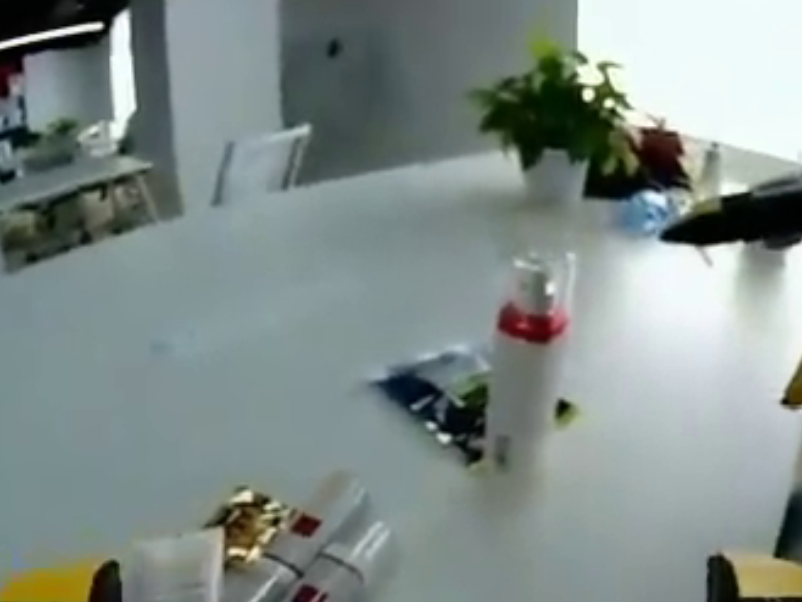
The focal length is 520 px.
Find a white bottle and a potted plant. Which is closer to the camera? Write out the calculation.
White bottle: pixel (530, 327), depth ≈ 29.6 cm
Potted plant: pixel (564, 110), depth ≈ 94.5 cm
Depths: 29.6 < 94.5
Answer: white bottle
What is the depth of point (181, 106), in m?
2.31
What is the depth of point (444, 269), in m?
0.72
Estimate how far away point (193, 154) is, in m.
2.48
